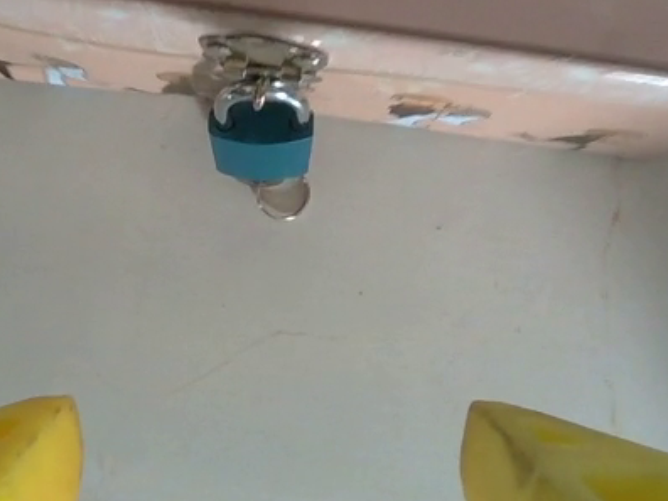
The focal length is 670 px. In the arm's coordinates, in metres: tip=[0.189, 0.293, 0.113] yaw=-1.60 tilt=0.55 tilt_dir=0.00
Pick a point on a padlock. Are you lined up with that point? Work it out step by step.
Padlock: pixel (262, 137)
Spot straight below the gripper: (278, 341)
Gap right in the image ≈ -0.003 m
Gap up in the image ≈ 0.051 m
Image right, in the arm's axes = (cos(yaw), sin(yaw)) = (cos(-1.60), sin(-1.60)) = (-0.029, -1.000)
Image up, in the arm's axes = (-sin(yaw), cos(yaw)) = (1.000, -0.029)
Move = gap right × image right + gap up × image up = -0.003 × (-0.029, -1.000) + 0.051 × (1.000, -0.029) = (0.051, 0.002) m
Goal = tip + move = (0.189, 0.293) + (0.051, 0.002) = (0.240, 0.295) m
Length of the move = √(0.051² + 0.002²) = 0.051 m
Lined up (within 0.02 m)? 0.051 ≥ 0.02, so no
